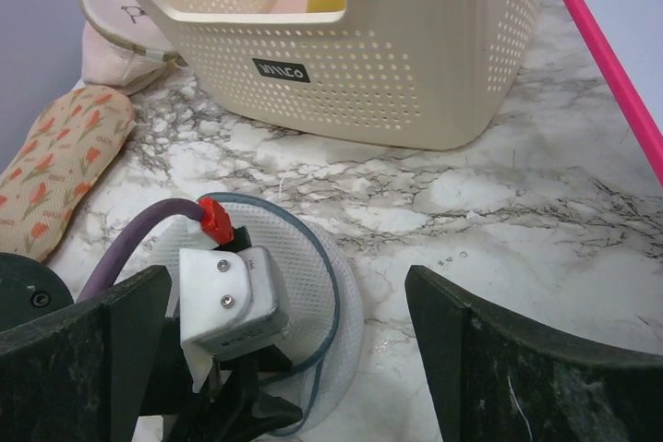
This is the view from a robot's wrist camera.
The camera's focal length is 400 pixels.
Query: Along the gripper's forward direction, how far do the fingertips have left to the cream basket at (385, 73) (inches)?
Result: The cream basket at (385, 73) is 8.0 in ahead.
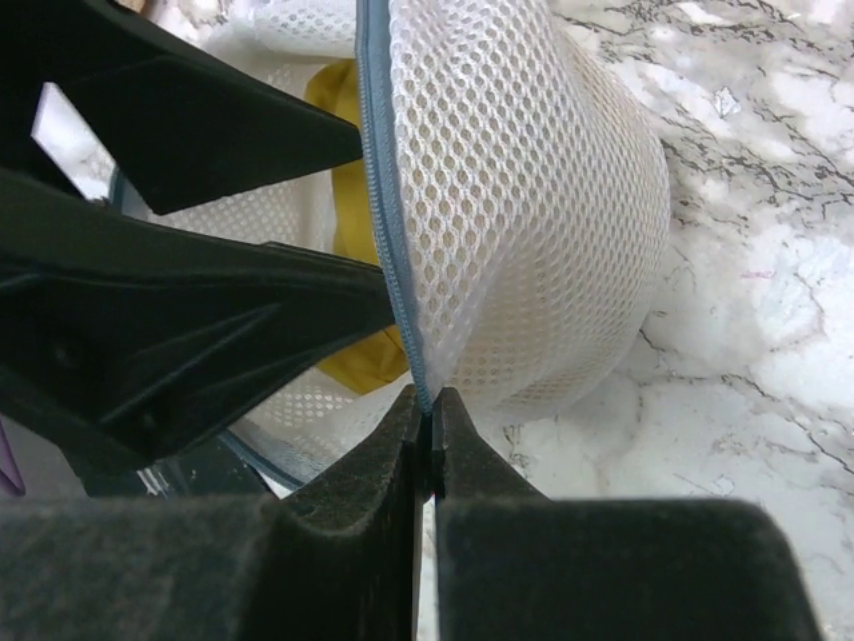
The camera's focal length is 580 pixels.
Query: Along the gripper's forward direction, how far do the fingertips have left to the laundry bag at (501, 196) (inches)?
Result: The laundry bag at (501, 196) is 0.9 in ahead.
